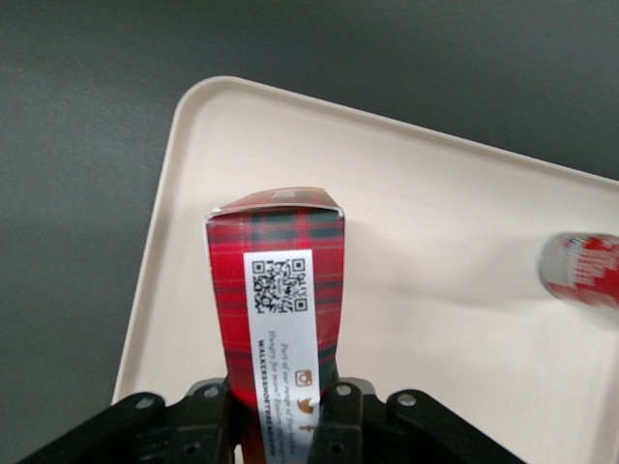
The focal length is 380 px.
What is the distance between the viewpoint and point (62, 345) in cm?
25.7

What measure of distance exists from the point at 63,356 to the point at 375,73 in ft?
0.973

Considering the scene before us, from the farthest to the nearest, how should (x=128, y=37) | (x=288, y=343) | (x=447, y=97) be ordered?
(x=447, y=97)
(x=128, y=37)
(x=288, y=343)

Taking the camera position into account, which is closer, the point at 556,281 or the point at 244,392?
the point at 244,392

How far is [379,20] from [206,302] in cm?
23.6

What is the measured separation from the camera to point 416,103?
274mm

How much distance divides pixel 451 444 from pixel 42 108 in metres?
0.298

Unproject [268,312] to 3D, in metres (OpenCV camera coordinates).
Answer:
(-0.012, 0.021, 0.103)

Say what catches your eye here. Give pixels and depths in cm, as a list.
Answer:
- tray (435, 221): 27.7 cm
- white label strip (281, 318): 10.3 cm

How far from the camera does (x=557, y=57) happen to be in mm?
284

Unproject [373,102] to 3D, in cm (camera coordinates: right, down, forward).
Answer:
(4.5, -9.7, 27.1)

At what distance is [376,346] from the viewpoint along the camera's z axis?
278mm

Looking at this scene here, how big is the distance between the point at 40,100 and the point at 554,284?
1.246ft

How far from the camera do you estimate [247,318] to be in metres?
0.104

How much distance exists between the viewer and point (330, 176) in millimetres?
268

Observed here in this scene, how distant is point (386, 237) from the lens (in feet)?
0.898

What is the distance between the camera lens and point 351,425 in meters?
0.092

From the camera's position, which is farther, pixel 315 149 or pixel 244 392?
pixel 315 149
